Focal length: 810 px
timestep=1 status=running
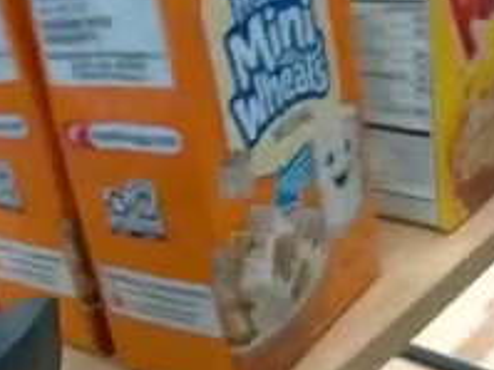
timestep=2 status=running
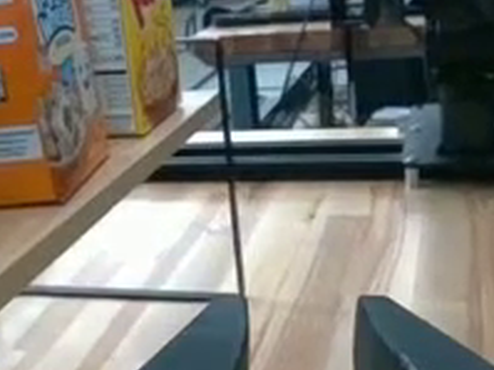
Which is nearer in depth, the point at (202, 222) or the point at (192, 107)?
the point at (192, 107)
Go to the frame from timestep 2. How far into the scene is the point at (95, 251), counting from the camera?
26 inches
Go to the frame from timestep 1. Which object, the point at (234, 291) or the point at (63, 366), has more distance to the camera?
the point at (63, 366)
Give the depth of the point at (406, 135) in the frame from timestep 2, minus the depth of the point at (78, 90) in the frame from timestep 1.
24 inches
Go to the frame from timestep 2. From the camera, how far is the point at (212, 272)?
24 inches
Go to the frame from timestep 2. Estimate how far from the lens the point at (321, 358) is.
19 inches
